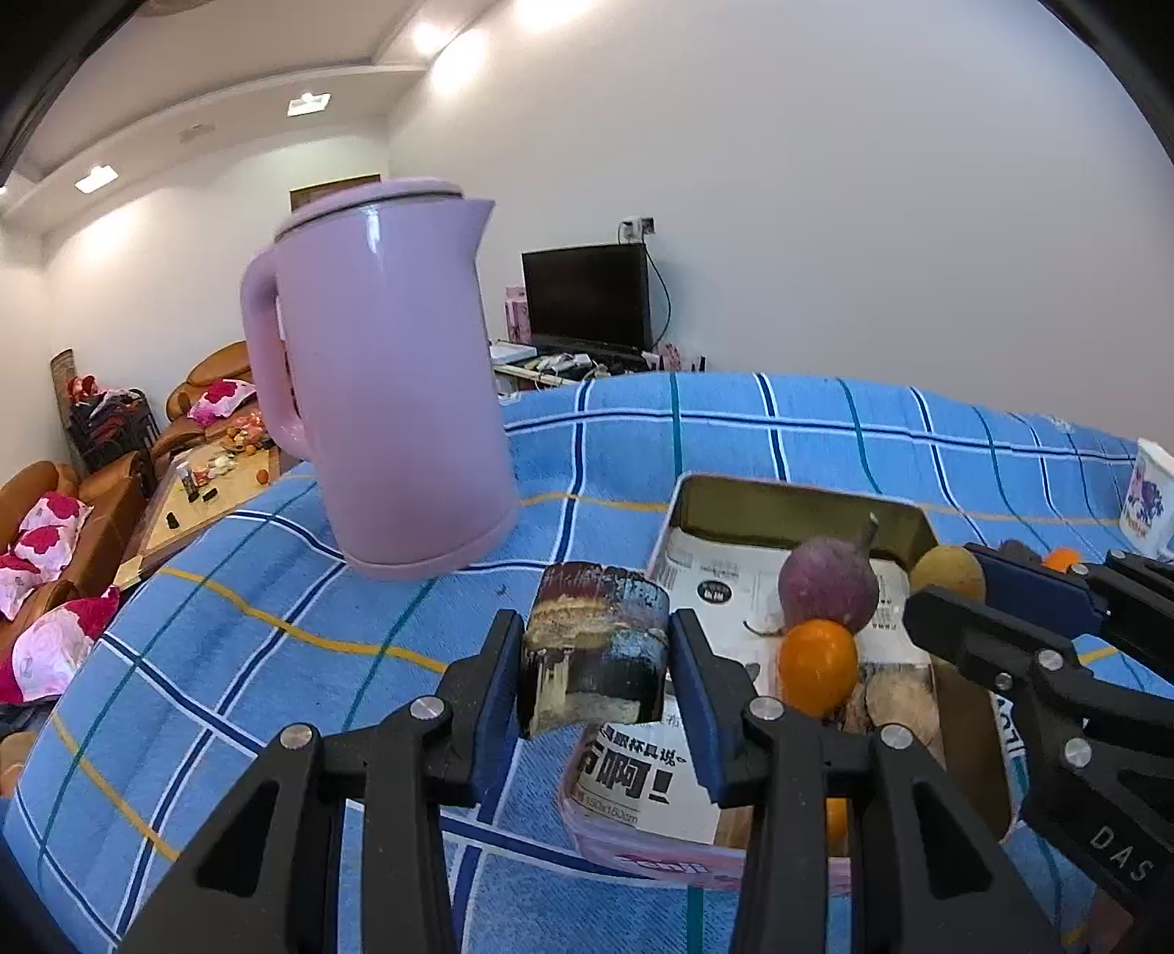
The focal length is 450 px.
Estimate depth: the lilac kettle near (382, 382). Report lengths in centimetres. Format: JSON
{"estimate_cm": 20.9}
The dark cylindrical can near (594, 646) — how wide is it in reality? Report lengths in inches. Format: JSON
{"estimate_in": 1.4}
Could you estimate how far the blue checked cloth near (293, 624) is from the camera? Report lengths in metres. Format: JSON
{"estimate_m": 0.218}
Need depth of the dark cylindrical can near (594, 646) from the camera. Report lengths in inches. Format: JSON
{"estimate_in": 3.8}
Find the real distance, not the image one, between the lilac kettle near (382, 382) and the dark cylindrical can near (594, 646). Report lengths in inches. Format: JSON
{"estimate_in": 7.2}
